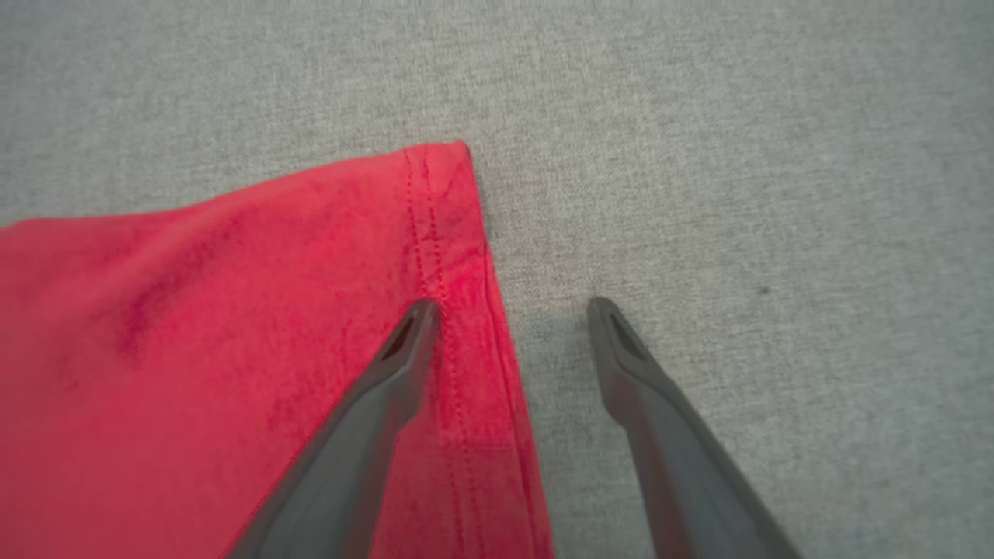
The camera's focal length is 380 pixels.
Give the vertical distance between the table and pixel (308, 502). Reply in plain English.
It's 42 mm up.
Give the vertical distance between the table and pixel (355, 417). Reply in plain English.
It's 31 mm up.
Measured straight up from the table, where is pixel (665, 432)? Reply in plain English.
It's 29 mm up.
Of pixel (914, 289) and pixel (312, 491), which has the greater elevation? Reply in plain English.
It's pixel (312, 491).
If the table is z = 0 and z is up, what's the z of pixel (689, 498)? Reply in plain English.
Its height is 37 mm.
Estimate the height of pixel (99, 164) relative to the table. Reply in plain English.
Its height is 0 mm.
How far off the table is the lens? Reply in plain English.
It's 102 mm up.
